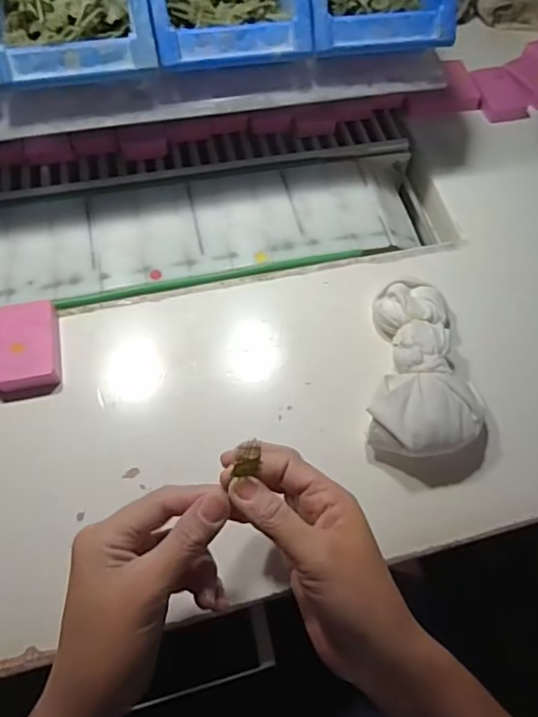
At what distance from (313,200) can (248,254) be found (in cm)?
9.2

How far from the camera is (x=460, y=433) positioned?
1.321 feet

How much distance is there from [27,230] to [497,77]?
53.3 cm

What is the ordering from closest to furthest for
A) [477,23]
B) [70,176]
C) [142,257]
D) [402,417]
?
[402,417]
[142,257]
[70,176]
[477,23]

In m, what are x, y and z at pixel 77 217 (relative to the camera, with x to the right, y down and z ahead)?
(-0.176, -0.132, 0.512)

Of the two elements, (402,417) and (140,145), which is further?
(140,145)

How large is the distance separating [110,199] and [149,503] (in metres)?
0.329

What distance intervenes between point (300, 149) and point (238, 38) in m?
0.165

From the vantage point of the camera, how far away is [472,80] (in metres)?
0.597

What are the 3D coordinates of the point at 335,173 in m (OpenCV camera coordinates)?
(0.070, -0.192, 0.550)

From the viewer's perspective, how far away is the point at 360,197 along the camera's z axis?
1.758 feet

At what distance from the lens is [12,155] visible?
1.762 ft

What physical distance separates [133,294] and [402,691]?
0.353 metres

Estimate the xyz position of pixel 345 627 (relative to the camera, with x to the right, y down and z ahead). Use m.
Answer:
(0.039, 0.134, 0.279)

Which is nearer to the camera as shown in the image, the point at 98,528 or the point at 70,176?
the point at 98,528

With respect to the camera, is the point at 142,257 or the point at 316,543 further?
the point at 142,257

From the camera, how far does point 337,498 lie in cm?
31.5

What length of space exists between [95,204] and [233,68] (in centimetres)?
18.2

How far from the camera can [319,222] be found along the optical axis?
51.6 cm

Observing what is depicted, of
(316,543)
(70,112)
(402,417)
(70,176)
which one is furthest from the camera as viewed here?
(70,176)

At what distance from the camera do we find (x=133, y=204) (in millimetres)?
519

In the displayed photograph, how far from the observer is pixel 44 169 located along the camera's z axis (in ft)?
1.786

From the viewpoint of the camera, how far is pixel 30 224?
50.9 cm
